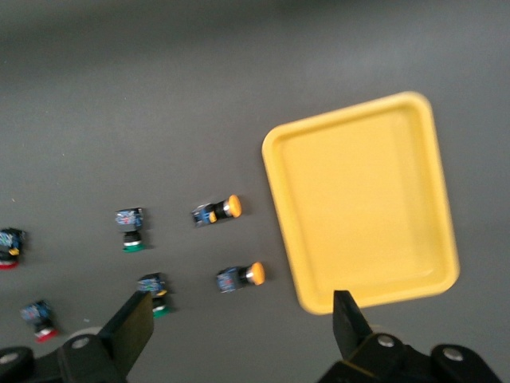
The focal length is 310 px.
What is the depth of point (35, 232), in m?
0.612
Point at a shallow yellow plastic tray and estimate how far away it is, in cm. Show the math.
Location: (355, 171)
Edge pixels: (342, 109), (381, 303)
Span in pixels = √((381 − 342)² + (303 − 109)²) = 198 px
Actual span ≈ 33.3 cm
Depth = focal length × actual span ÷ span in pixels = 310 × 33.3 ÷ 198 = 52.1 cm
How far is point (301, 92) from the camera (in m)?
0.510
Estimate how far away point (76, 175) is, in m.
0.582
